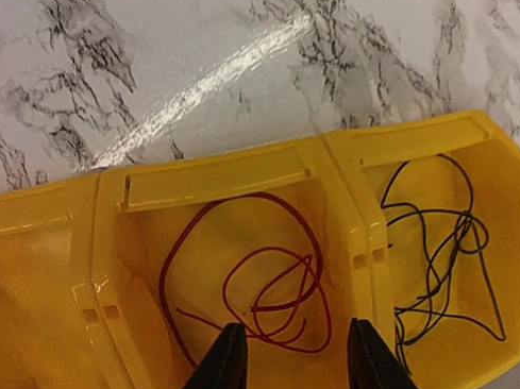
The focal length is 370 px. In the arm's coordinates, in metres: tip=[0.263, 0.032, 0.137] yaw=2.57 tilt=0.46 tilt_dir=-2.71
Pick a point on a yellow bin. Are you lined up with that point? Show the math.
Yellow bin: at (456, 358)
Where the gripper would land: (241, 224)
Error right in the picture ≈ 0.132 m
Error up in the picture ≈ -0.097 m
Picture right, in the arm's axes = (cos(yaw), sin(yaw)) = (cos(2.57), sin(2.57)) = (-0.841, 0.541)
Picture up, in the arm's axes = (-sin(yaw), cos(yaw)) = (-0.541, -0.841)
Move = error right × picture right + error up × picture up = 0.132 × (-0.841, 0.541) + (-0.097) × (-0.541, -0.841) = (-0.059, 0.153) m
Target = tip + move = (0.263, 0.032) + (-0.059, 0.153) = (0.204, 0.185) m
Distance to move = √((-0.059)² + 0.153²) = 0.164 m
Lined up (within 0.02 m)? 0.164 ≥ 0.02, so no
